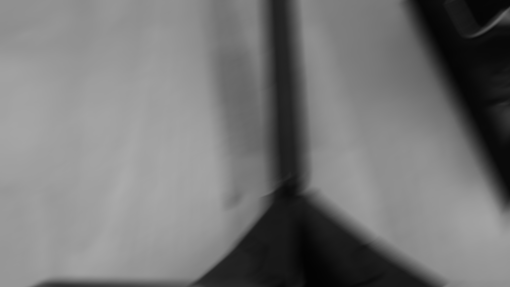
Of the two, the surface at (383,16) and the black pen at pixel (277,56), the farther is the surface at (383,16).
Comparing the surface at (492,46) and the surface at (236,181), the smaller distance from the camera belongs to the surface at (236,181).
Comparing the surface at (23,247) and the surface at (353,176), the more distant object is the surface at (353,176).
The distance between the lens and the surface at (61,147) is 118 mm.
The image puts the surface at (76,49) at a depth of 137 mm.
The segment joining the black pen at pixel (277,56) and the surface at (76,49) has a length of 76 mm.
